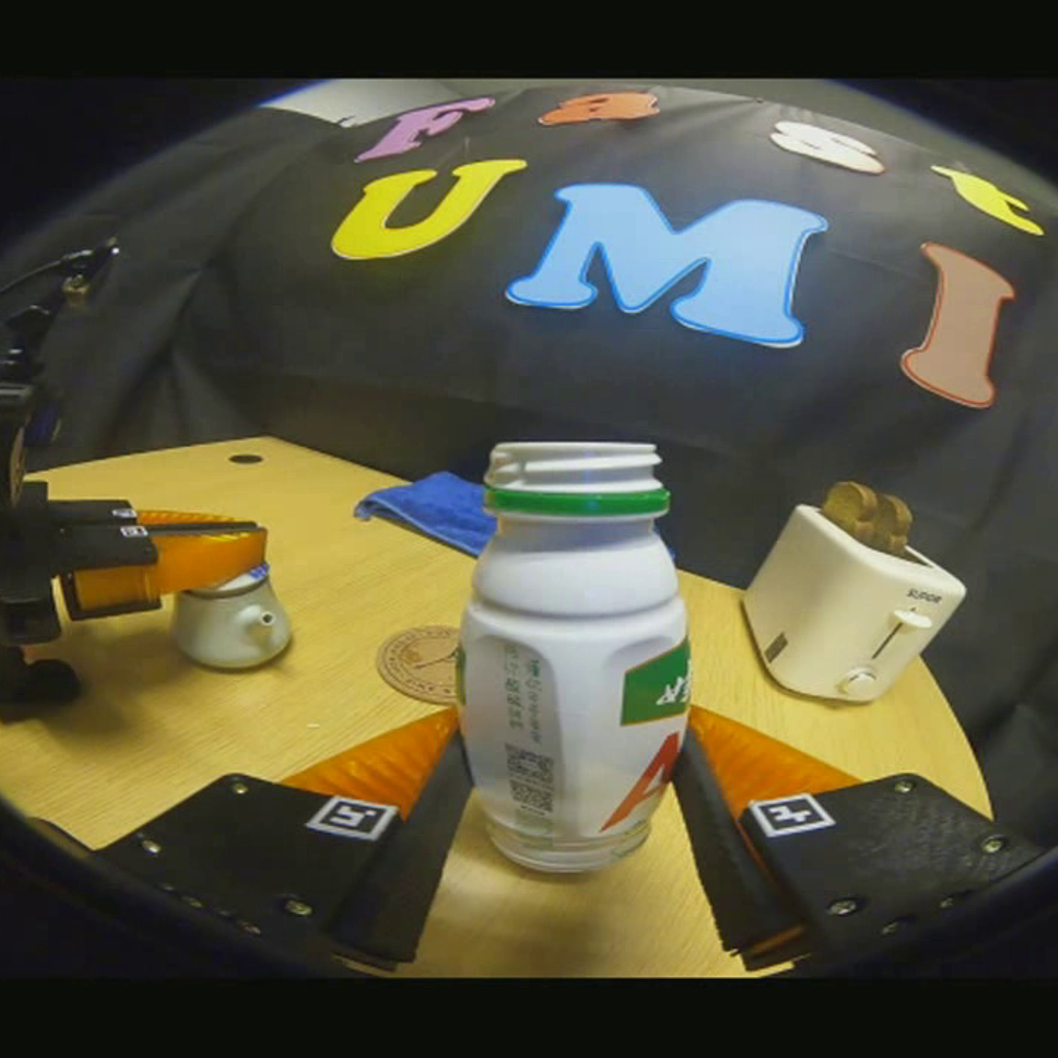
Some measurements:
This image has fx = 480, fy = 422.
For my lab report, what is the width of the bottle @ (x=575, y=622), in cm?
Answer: 5.2 centimeters.
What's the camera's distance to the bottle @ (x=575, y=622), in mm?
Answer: 94 millimeters.
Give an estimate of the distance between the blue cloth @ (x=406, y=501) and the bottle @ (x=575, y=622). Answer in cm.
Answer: 45.1 centimeters.
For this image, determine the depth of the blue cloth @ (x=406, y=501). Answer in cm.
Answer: 50.2 centimeters.
